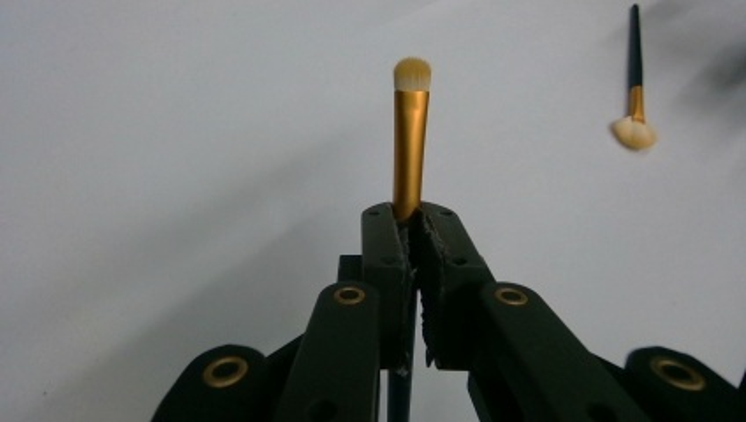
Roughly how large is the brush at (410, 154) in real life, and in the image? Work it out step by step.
Physical size ≈ 4.1 cm
Edges: (410, 215), (412, 59)
Size in the image = √((412 - 410)² + (215 - 59)²) = 156 px
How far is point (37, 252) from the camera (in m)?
0.16
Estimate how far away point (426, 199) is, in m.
0.20
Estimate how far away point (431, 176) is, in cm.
21.2
